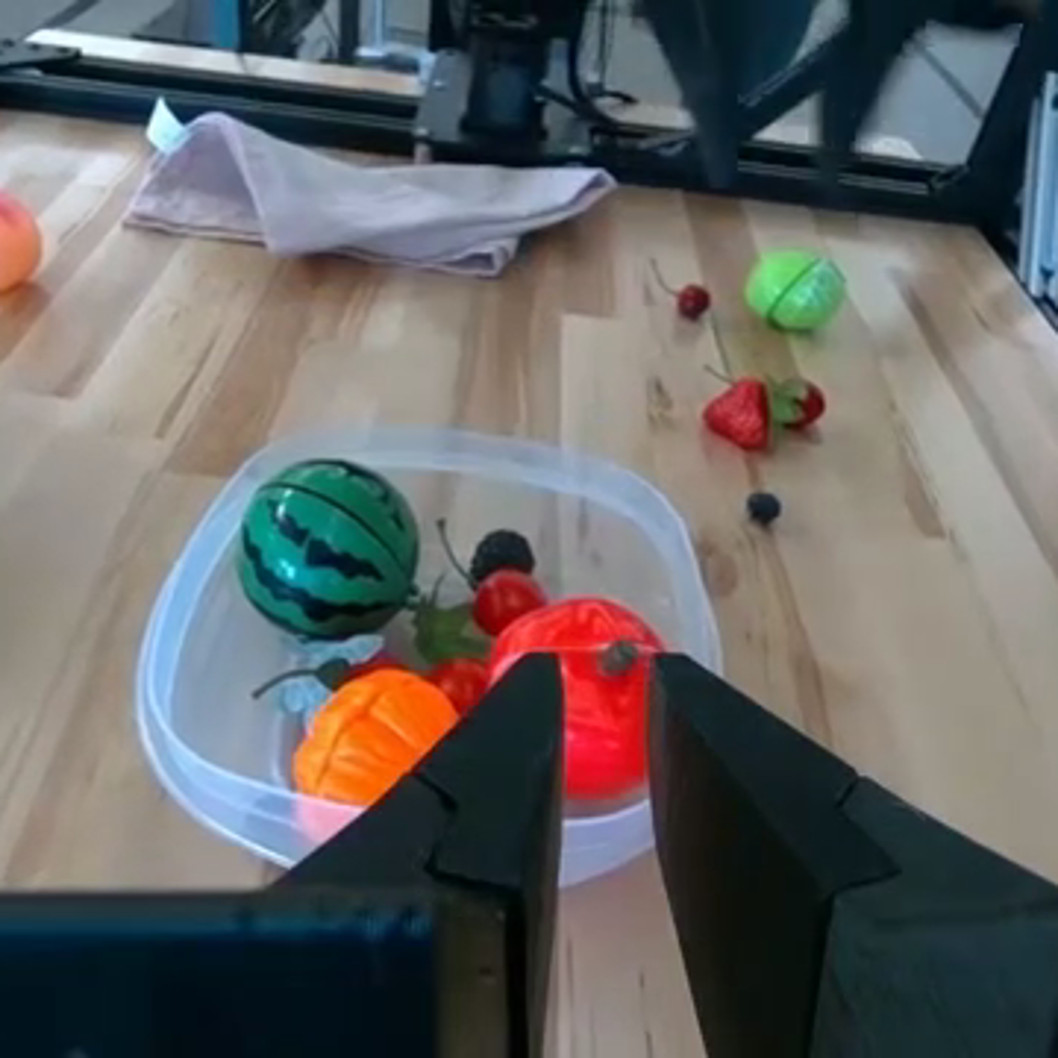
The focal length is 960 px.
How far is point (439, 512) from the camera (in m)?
0.41
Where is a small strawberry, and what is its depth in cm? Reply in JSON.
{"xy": [736, 412], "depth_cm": 46.6}
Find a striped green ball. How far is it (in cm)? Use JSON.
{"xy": [324, 545], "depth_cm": 31.3}
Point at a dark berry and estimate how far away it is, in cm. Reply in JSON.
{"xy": [765, 506], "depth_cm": 42.5}
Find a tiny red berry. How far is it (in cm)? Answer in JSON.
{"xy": [695, 301], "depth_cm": 56.6}
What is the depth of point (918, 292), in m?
0.63
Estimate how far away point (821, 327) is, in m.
0.58
